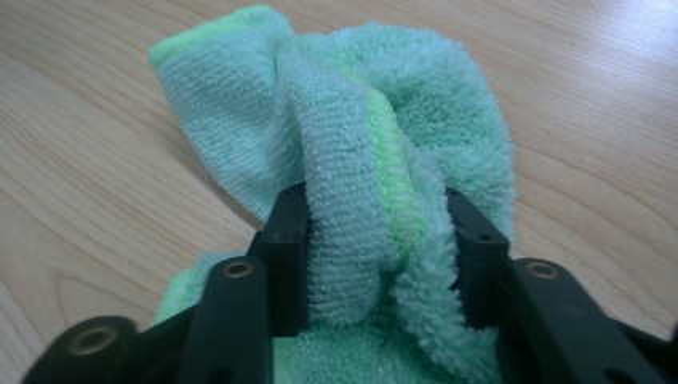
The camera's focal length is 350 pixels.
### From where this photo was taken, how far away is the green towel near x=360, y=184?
0.079 meters

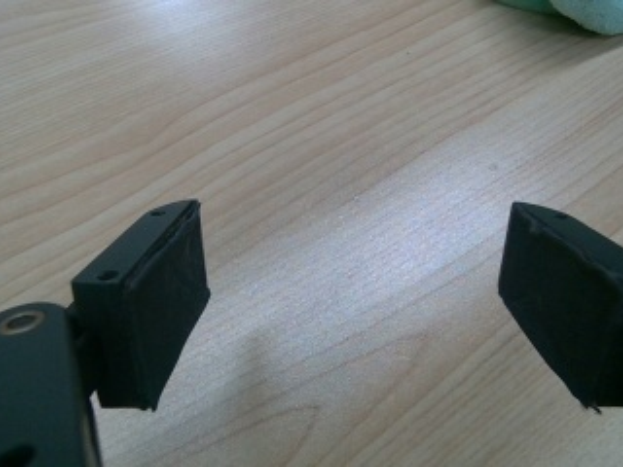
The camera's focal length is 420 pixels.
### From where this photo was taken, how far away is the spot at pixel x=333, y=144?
0.169 meters

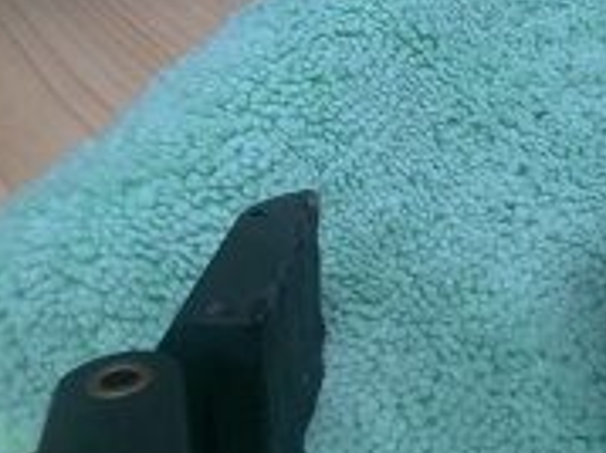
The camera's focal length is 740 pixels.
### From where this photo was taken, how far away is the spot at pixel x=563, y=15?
0.134 meters

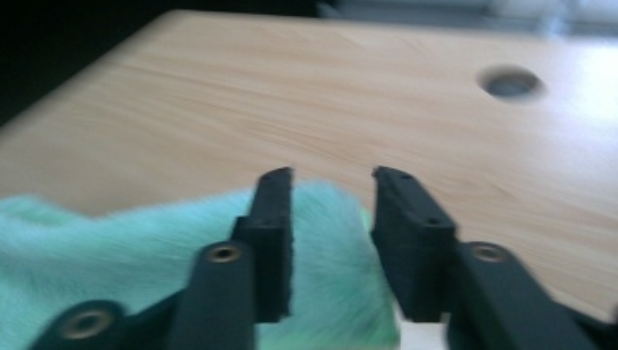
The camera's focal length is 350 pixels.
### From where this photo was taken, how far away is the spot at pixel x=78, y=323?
0.055 meters

